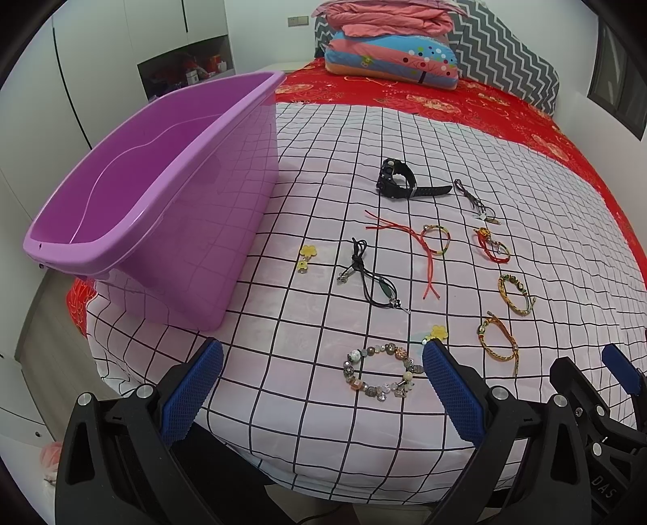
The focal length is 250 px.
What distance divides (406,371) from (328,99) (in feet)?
2.659

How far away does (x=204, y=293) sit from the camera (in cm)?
21.3

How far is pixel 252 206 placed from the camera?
0.991ft

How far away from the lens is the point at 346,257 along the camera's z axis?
0.303 metres

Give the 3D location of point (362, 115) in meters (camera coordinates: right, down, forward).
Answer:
(0.103, -0.416, 0.568)

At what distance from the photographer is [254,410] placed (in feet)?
0.680

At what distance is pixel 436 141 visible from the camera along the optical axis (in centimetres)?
49.7

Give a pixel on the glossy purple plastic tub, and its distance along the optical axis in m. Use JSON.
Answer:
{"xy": [162, 194], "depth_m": 0.112}

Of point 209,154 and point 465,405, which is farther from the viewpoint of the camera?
point 209,154

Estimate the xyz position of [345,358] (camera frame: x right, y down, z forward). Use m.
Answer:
(0.022, 0.089, 0.238)

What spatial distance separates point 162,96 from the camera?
28.6cm

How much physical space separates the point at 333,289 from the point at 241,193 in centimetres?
14.9

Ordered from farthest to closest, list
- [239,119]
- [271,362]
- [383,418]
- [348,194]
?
[348,194]
[271,362]
[383,418]
[239,119]

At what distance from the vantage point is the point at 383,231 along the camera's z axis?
32.9 cm

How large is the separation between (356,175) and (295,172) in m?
0.107

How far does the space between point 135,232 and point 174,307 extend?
4.35 inches

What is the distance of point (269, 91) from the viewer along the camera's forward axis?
0.219 meters

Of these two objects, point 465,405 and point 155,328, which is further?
point 155,328
